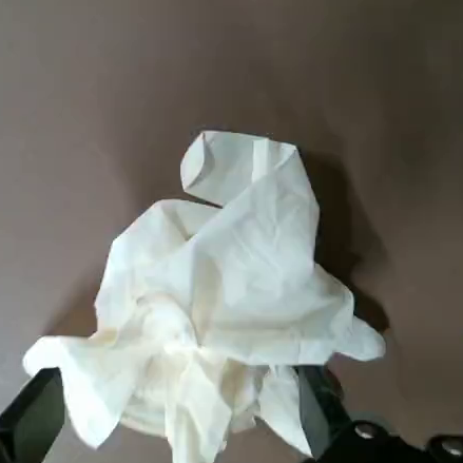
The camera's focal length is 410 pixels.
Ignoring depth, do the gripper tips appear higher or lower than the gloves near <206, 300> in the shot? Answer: Lower
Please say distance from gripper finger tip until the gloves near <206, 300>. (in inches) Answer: Around 1.2 in
